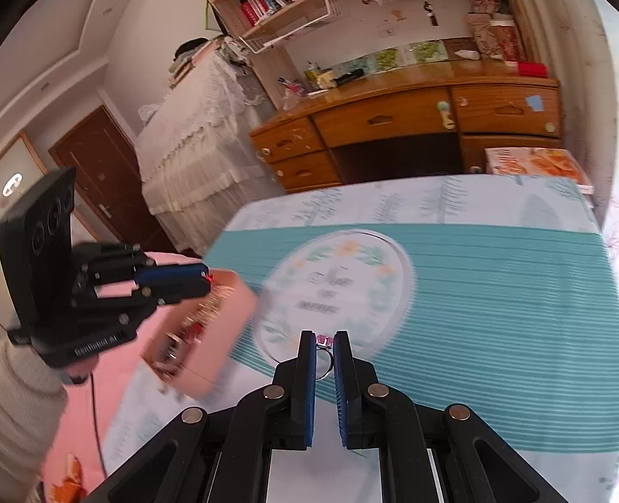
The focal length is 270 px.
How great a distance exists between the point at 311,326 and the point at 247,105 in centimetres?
126.7

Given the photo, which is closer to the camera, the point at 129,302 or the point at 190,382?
the point at 129,302

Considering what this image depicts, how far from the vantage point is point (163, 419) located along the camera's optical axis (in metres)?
0.232

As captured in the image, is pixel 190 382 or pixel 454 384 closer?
pixel 454 384

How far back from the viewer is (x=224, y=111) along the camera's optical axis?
1.126m

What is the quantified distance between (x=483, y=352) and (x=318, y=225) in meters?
0.266

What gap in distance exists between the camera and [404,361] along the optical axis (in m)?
0.177

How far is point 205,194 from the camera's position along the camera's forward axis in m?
1.316

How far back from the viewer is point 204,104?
3.666 feet

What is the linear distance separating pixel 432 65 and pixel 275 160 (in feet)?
2.688

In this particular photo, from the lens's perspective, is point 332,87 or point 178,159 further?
point 178,159

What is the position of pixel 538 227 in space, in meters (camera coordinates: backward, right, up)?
(-0.193, 0.233, 0.031)

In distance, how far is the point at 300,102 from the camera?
1150 millimetres

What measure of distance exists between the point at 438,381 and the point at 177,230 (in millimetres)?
1930

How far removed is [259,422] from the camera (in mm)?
60

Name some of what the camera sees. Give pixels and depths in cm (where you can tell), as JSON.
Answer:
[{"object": "pink stone", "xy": [324, 344]}, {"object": "wooden desk", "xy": [396, 118], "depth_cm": 71.9}]

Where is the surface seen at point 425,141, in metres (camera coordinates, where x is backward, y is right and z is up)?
(-0.730, 0.363, 0.360)

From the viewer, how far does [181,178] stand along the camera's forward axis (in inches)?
53.17
